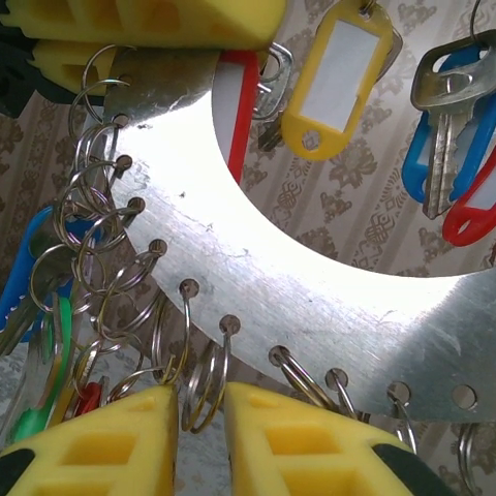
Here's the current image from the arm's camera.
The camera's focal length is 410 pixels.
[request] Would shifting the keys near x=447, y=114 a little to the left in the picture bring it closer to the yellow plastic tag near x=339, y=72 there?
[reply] Yes
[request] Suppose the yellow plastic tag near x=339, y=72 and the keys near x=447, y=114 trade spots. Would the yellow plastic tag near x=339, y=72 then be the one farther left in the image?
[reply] No
